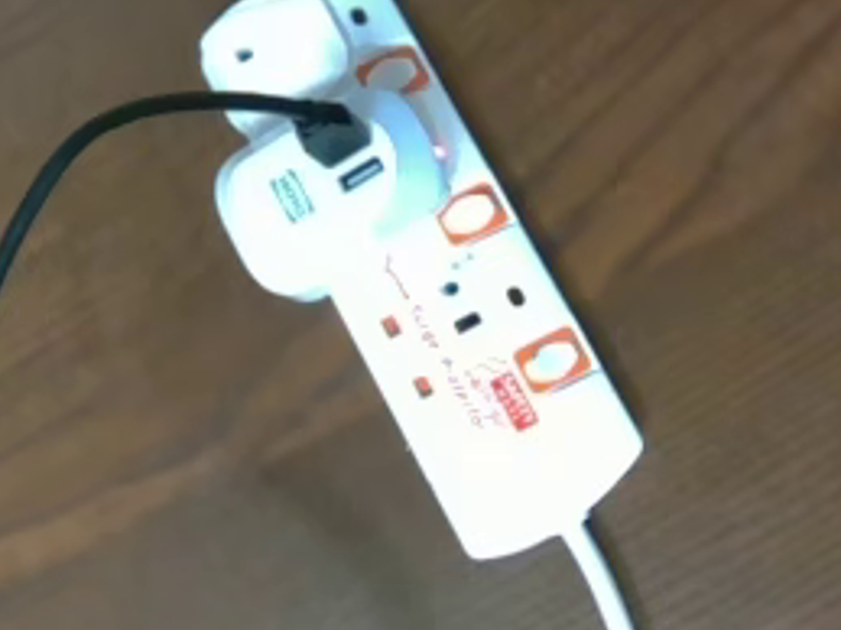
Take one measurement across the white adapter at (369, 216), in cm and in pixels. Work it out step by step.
Actual size ≈ 20.4 cm
Endpoints: (243, 2), (556, 534)
Apparent size = √((556 - 243)² + (534 - 2)²) = 617 px
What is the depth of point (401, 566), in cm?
36.5
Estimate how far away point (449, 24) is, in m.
0.370
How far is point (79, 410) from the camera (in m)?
0.399
